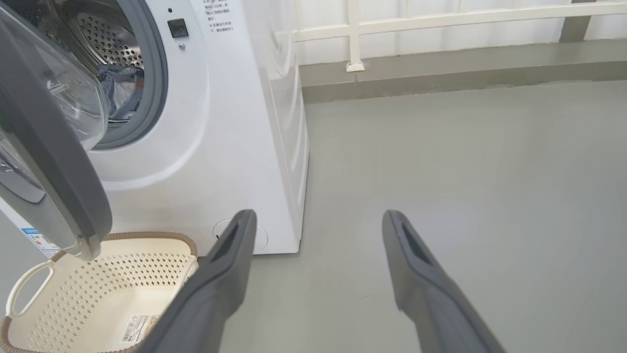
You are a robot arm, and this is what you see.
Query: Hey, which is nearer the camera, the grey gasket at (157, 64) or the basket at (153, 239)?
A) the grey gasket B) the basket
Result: A) the grey gasket
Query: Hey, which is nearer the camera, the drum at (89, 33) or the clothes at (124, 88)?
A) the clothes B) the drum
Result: A) the clothes
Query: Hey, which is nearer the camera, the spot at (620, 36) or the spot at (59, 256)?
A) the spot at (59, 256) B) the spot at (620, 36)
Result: A) the spot at (59, 256)
